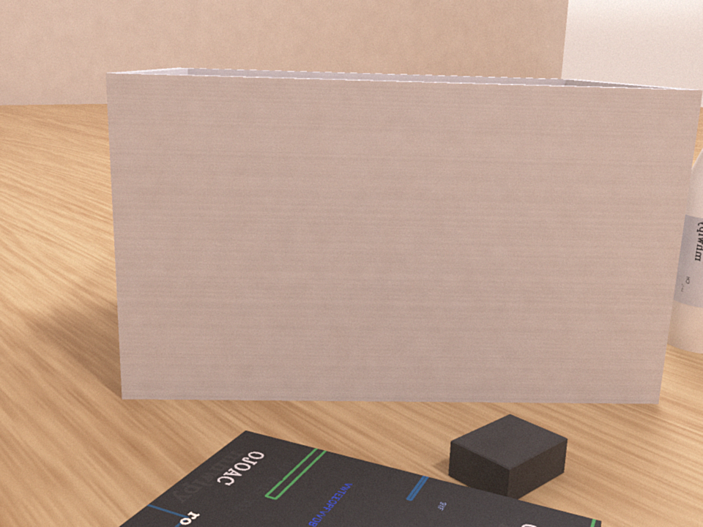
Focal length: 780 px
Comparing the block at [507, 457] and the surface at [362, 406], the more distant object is the surface at [362, 406].
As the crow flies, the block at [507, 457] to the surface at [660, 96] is 253 mm.
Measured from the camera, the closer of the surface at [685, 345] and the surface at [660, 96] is the surface at [660, 96].
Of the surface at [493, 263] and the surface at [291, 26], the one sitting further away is the surface at [291, 26].
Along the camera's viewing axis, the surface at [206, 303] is 523 mm out.
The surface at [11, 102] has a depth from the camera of 3301 mm.
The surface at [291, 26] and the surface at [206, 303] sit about 3822 mm from each other.
